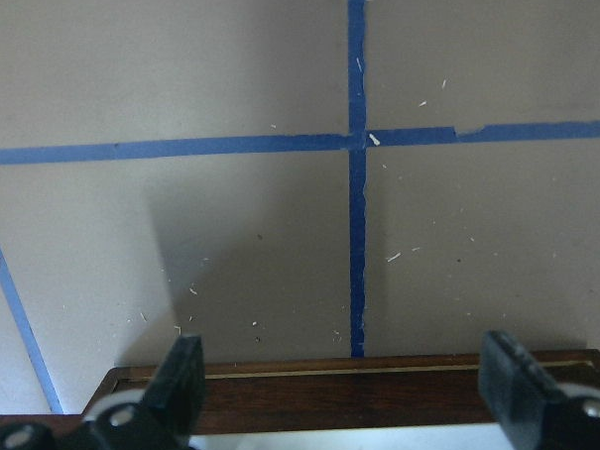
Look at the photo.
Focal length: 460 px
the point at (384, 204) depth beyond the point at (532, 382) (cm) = 17.1
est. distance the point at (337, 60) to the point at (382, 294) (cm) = 15.0
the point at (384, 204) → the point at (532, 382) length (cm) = 17.8
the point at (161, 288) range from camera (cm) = 31.5
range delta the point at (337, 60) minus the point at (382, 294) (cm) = -5.4
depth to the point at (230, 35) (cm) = 24.8
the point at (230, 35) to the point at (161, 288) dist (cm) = 17.1
